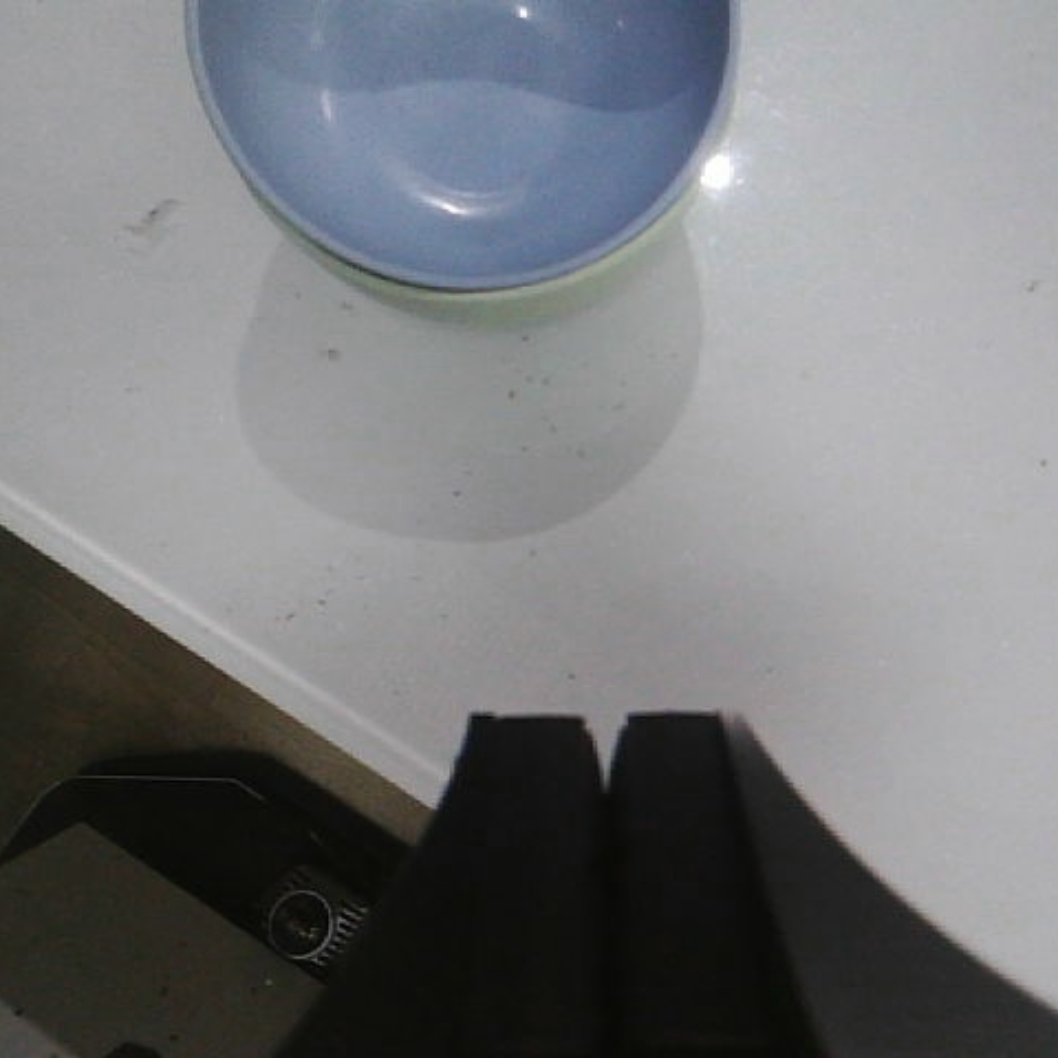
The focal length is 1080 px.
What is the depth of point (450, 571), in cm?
30.9
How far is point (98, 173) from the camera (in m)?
0.346
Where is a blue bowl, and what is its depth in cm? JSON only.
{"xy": [457, 144], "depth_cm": 34.0}
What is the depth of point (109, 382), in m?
0.327
